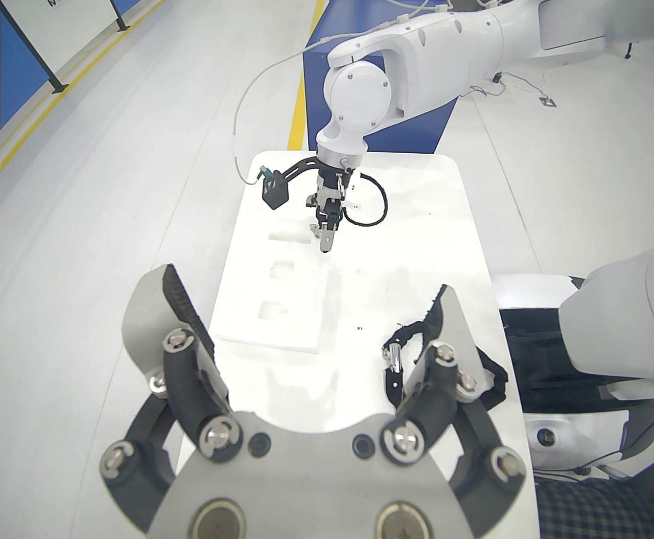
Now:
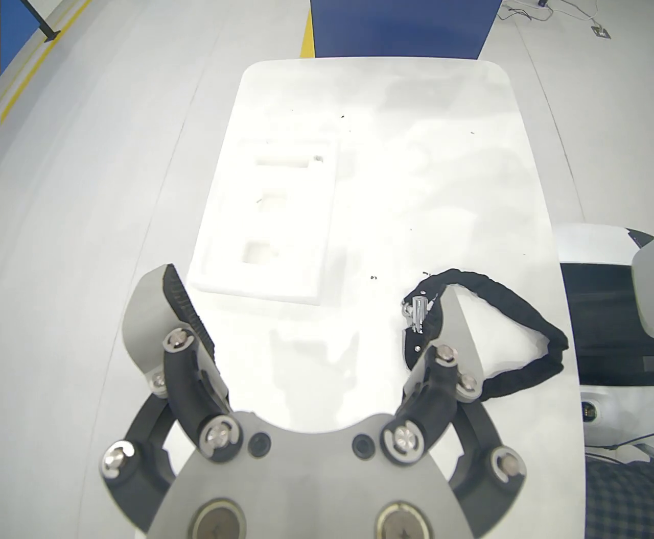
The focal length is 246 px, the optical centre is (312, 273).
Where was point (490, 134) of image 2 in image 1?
[444, 215]
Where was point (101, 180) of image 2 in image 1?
[105, 227]
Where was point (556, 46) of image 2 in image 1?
[508, 117]
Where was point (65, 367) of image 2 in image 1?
[56, 411]
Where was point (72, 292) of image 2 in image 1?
[69, 335]
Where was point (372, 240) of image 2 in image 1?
[358, 299]
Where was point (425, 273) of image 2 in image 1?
[399, 324]
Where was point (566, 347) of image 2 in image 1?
[506, 380]
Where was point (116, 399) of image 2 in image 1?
[108, 444]
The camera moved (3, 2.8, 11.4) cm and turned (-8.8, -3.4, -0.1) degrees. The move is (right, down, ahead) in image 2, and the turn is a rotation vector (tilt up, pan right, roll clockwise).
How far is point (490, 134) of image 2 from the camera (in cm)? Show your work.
Same point in image 1: (444, 215)
Lens distortion: too large to triangulate
Depth by eye ~ 44.7 cm
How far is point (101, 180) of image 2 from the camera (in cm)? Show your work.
Same point in image 1: (105, 227)
Lens distortion: too large to triangulate
Depth by eye ~ 129.8 cm
